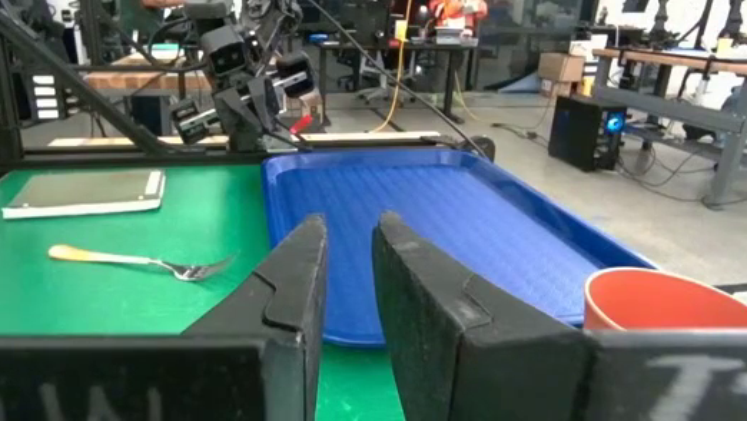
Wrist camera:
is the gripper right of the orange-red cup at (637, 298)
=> no
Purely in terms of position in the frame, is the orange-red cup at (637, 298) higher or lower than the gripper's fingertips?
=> lower
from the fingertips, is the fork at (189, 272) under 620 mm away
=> yes
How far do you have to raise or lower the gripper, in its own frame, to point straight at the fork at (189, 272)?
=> down: 201 mm
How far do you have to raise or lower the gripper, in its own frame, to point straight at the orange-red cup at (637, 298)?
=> down: 147 mm
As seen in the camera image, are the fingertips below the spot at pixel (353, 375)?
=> no
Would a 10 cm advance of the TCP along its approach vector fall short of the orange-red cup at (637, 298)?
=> yes
